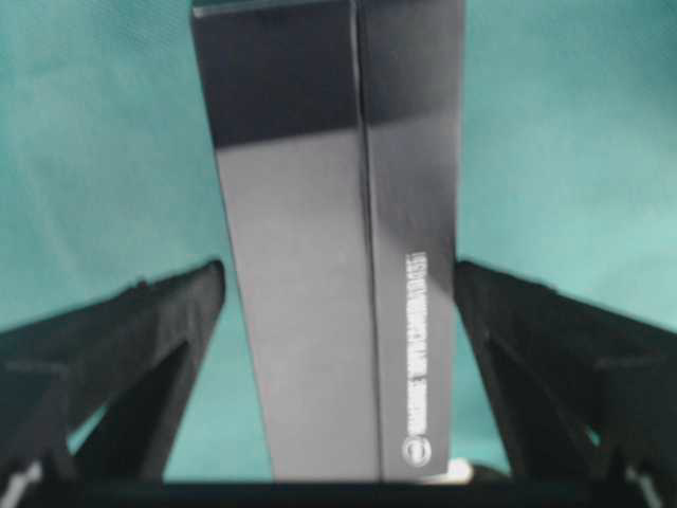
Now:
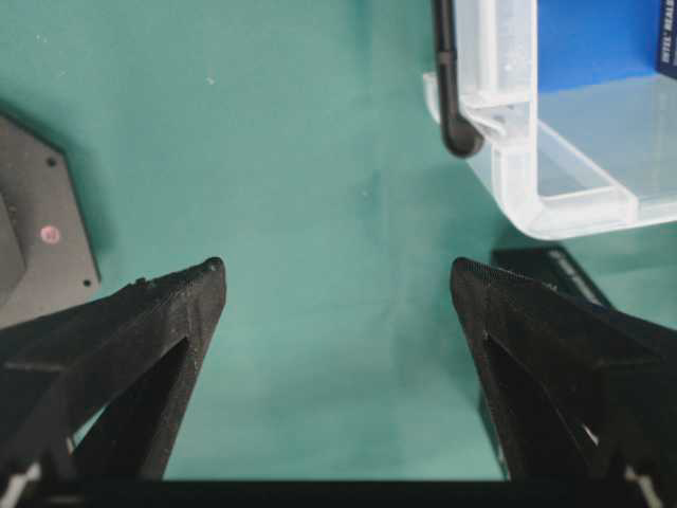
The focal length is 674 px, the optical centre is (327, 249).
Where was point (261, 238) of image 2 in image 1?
out of view
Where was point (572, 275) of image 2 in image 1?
out of view
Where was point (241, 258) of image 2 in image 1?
out of view
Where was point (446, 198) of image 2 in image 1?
out of view
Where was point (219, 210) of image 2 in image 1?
out of view
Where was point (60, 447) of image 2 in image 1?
on the gripper
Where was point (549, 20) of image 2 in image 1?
out of view
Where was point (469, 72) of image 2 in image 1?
out of view
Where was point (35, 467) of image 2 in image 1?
on the gripper
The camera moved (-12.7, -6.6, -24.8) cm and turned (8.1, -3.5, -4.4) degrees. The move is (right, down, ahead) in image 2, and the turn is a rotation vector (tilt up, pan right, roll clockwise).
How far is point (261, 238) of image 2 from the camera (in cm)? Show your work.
In image 1: out of view, so can't triangulate
Depth ≈ 42.6 cm
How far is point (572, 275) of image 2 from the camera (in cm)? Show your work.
In image 1: out of view, so can't triangulate
Depth ≈ 41.3 cm
